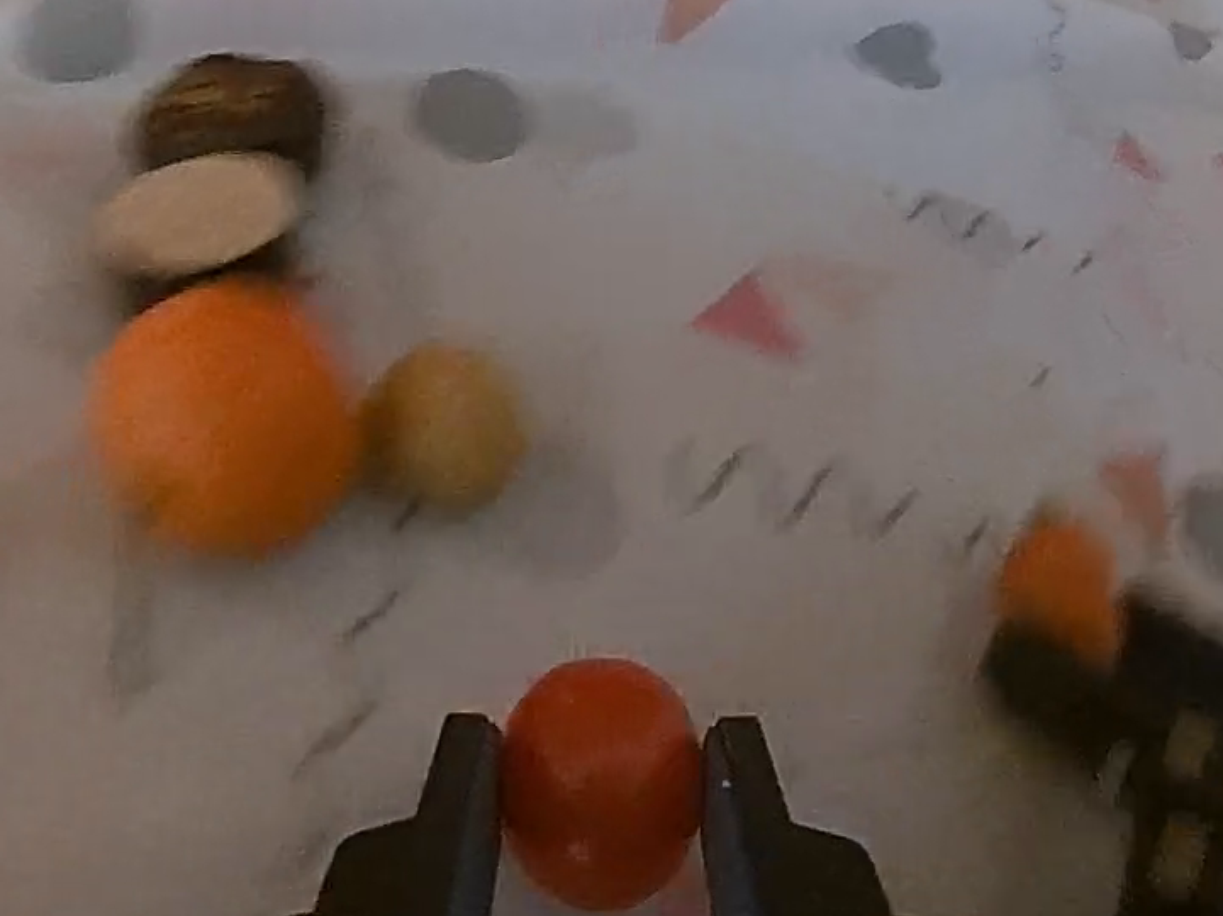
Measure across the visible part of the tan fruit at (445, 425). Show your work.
Actual size ≈ 2.6 cm
Endpoints: (415, 500), (476, 351)
Apparent size = √((476 - 415)² + (500 - 351)²) = 161 px
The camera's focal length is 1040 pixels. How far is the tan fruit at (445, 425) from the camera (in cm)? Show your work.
Depth = focal length × actual size / apparent size = 1040 × 2.6 / 161 = 16.8 cm
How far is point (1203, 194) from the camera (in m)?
0.303
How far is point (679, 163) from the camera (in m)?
0.248
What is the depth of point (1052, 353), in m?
0.232
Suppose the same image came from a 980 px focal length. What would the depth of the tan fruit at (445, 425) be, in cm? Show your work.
Depth = focal length × actual size / apparent size = 980 × 2.6 / 161 = 15.8 cm
